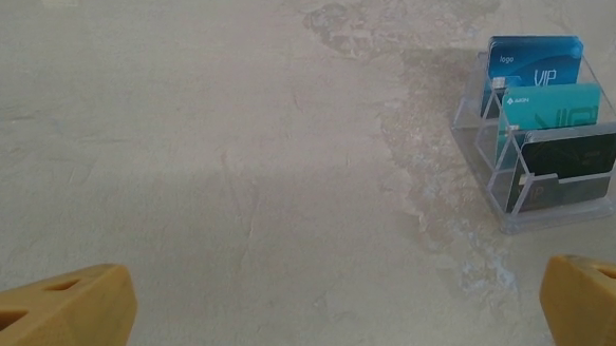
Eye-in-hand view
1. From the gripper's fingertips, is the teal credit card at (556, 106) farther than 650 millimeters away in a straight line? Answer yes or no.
no
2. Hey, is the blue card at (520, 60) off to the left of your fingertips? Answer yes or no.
no
